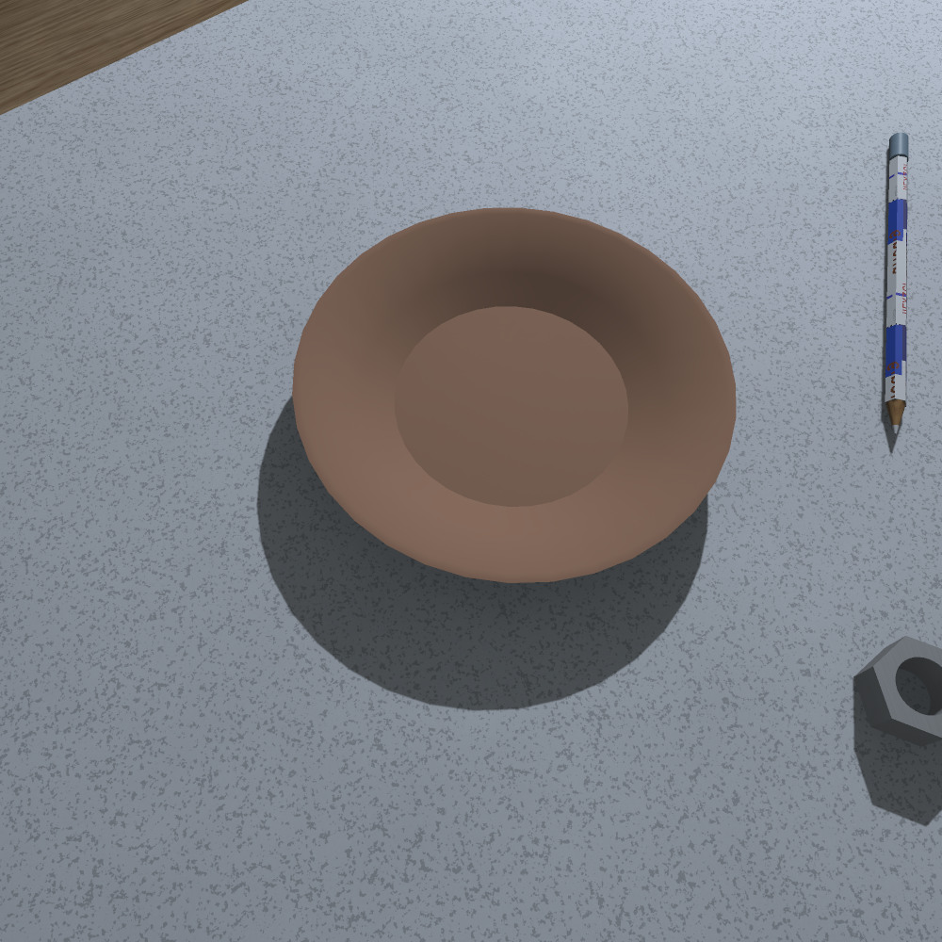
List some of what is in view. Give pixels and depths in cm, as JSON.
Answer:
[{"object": "nut", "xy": [887, 699], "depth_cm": 24.0}, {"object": "plate", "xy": [514, 395], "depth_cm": 29.4}]

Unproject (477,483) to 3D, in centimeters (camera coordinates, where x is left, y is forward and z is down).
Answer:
(-0.2, 27.8, 0.4)

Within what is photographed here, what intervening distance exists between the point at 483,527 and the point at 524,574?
25 mm

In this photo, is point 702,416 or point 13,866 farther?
point 702,416

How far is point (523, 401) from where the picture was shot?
29.3cm

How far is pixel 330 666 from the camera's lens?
25.4 cm

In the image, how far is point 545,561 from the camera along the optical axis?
0.823 ft

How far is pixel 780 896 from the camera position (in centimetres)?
22.8

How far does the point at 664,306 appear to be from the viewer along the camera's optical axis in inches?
11.70

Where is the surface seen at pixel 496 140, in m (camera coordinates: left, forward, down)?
(-0.011, 0.356, -0.139)

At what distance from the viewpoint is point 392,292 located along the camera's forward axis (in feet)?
0.988

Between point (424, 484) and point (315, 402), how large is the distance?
4.4 cm

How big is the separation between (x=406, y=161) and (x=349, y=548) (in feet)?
0.564

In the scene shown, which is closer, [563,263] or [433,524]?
[433,524]

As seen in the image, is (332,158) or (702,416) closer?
(702,416)

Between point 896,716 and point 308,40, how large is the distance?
357 mm

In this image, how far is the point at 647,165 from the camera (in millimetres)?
351

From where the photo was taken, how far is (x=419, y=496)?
0.884 ft
